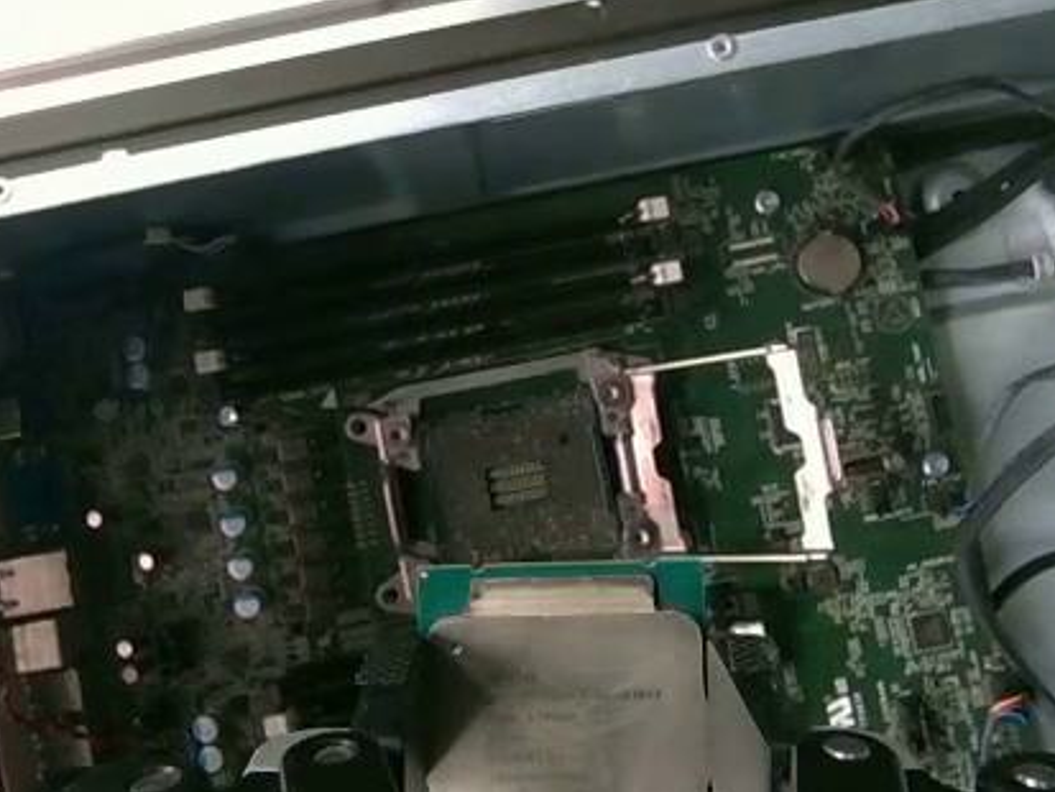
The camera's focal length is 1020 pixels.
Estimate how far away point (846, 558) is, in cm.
32.6
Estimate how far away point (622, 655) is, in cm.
15.7
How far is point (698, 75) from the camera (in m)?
0.189
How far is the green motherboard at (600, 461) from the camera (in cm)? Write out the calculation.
Actual size ≈ 30.7 cm
Edges: (16, 452), (959, 468)
Size in pixels = √((959 − 16)² + (468 − 452)²) = 943 px
Depth = focal length × actual size ÷ size in pixels = 1020 × 30.7 ÷ 943 = 33.2 cm
